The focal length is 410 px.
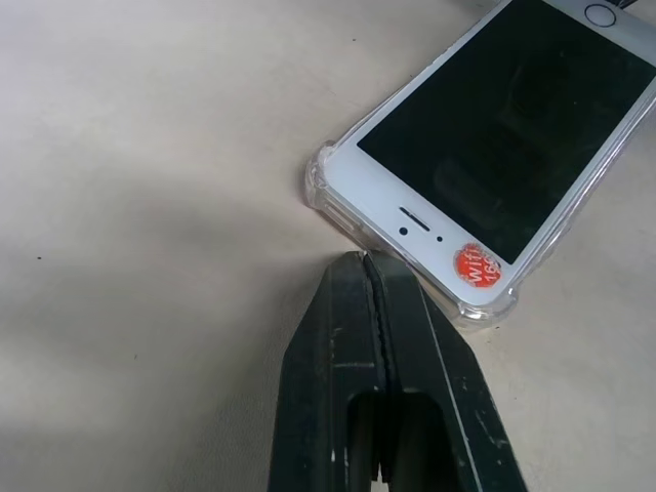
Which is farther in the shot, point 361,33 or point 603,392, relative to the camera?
point 361,33

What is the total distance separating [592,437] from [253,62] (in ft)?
0.44

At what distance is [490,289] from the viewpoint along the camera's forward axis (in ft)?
0.31

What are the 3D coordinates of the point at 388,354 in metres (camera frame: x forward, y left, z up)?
(0.061, -0.009, -0.016)

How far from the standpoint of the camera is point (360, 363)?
58 mm

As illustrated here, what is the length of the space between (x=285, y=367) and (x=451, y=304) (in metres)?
0.05

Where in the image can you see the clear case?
(326,187)

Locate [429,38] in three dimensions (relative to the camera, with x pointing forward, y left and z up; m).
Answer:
(0.135, -0.034, 0.071)

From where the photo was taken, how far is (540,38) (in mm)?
129

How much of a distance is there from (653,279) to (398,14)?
11.5 cm

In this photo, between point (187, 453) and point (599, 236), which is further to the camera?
point (599, 236)

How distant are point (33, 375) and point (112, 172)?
0.165 ft

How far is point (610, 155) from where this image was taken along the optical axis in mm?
114

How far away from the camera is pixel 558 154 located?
11.2 centimetres

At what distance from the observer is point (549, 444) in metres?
0.09

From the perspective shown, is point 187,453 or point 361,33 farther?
point 361,33

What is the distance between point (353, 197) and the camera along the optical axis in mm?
101

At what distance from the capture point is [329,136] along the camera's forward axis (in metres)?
0.12
